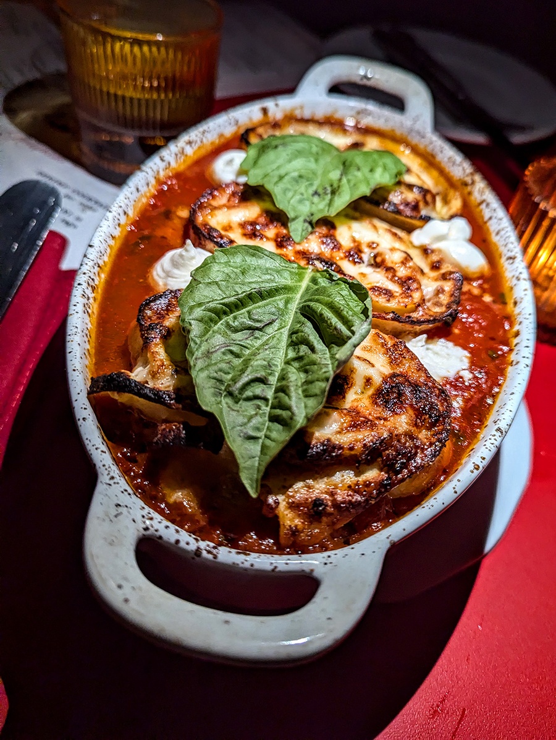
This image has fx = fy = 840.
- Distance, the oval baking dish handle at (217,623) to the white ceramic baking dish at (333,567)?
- 3.9 cm
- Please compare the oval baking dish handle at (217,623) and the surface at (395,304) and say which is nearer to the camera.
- the oval baking dish handle at (217,623)
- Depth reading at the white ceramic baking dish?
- 25.4 cm
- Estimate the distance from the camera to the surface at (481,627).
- 30.9 cm
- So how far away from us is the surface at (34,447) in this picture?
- 31.9 cm
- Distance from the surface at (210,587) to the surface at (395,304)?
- 13.5 cm
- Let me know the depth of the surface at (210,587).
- 27.4 cm
